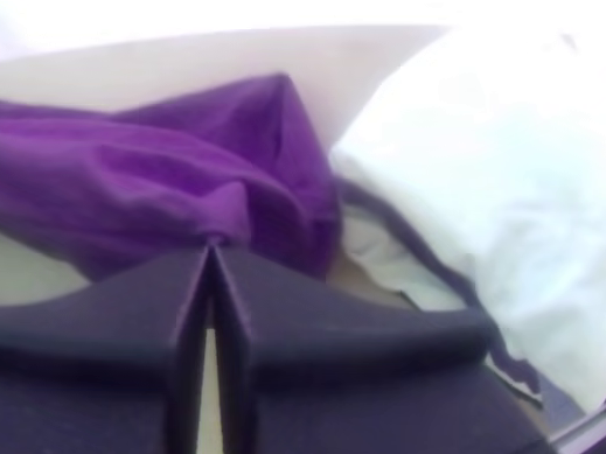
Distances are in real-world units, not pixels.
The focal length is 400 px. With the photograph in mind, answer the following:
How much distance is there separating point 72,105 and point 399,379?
0.530 m

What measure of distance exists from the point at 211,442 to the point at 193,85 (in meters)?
0.378

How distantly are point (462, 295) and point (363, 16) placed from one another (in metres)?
0.421

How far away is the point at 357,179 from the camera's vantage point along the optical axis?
26.1 cm

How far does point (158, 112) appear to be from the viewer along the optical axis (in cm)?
36.6

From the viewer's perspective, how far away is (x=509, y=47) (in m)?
0.250

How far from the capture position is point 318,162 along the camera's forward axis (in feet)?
1.098

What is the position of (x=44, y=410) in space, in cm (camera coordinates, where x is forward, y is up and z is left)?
(3.3, -2.1, 2.6)

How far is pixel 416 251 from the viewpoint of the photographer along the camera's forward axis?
301mm

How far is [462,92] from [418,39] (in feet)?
0.689

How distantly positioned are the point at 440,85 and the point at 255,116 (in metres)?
0.177

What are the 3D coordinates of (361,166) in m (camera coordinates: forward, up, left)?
(0.251, 0.037, -0.037)

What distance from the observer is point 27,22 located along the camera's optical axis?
54.4cm

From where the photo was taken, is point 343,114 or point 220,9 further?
point 220,9

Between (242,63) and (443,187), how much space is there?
0.301 metres

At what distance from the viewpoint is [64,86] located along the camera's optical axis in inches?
17.86

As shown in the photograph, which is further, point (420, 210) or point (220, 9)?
point (220, 9)

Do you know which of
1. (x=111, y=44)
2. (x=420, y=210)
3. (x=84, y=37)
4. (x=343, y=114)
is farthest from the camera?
(x=84, y=37)

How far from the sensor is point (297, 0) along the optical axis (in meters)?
0.507

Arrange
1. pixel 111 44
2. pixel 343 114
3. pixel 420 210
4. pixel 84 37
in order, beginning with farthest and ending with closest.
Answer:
pixel 84 37, pixel 111 44, pixel 343 114, pixel 420 210

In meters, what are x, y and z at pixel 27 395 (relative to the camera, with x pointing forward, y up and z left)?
(0.034, -0.021, 0.029)

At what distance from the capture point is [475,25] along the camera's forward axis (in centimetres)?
26.6

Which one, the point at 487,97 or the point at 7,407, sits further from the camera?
the point at 487,97
